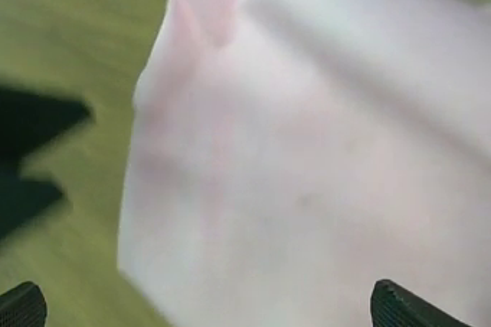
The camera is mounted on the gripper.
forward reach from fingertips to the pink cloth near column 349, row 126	91 millimetres
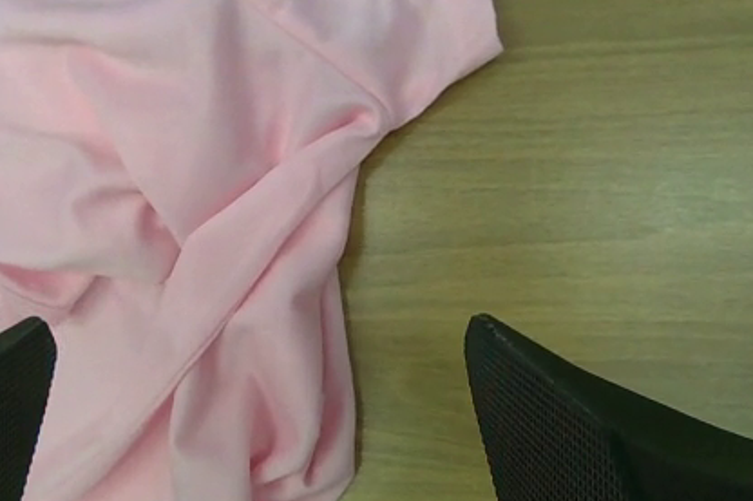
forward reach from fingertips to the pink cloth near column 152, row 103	129 millimetres
